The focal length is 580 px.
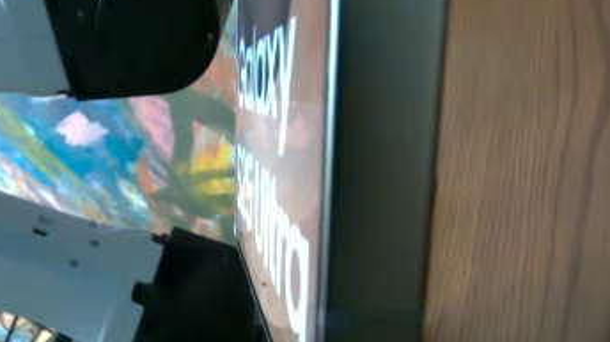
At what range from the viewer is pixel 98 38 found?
0.697 ft

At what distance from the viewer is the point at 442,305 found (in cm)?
38.5

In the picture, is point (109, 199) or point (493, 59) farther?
point (109, 199)

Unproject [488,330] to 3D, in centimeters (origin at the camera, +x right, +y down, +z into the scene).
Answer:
(10.7, 9.4, 33.8)

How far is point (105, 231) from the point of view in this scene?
321mm

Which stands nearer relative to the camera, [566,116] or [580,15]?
[566,116]

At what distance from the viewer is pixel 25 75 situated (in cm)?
22.5

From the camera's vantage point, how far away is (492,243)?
0.381m

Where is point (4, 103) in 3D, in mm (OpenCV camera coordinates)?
(-685, -154, 1282)

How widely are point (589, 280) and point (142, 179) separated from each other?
1.138 metres

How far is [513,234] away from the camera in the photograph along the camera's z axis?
372 millimetres

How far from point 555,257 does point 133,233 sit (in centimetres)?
24.2

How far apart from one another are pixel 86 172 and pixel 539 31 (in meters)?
1.132

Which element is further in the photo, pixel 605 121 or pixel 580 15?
pixel 580 15

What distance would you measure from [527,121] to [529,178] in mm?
59

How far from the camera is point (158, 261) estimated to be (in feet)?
1.055

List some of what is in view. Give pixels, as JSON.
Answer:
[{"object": "phone", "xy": [362, 169]}]

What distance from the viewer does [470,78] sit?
54.7 cm
